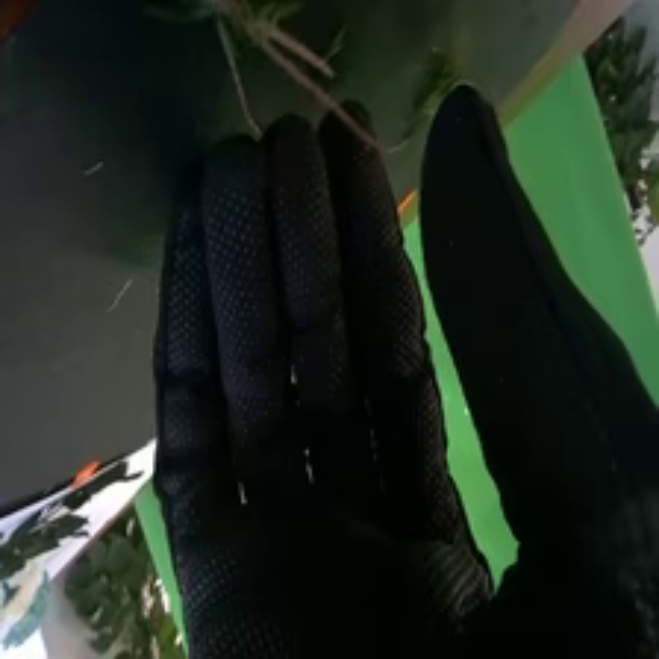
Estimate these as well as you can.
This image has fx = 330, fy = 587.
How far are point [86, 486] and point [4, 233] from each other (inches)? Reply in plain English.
~9.2 inches
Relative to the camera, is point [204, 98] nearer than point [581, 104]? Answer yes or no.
Yes
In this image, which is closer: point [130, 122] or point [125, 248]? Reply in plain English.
Point [130, 122] is nearer.
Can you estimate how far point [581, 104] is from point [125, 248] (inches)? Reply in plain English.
Approximately 57.7 inches.
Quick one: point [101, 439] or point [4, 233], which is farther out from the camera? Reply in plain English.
Farther: point [101, 439]
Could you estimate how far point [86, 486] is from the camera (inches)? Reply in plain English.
10.2 inches, roughly.
